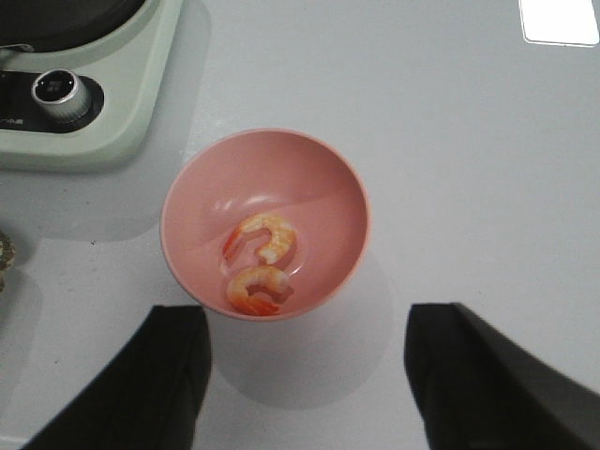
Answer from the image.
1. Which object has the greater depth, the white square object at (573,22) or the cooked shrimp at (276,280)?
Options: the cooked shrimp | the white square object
the white square object
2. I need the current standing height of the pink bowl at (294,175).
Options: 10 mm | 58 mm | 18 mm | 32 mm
58 mm
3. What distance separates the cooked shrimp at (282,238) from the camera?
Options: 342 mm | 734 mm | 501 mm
342 mm
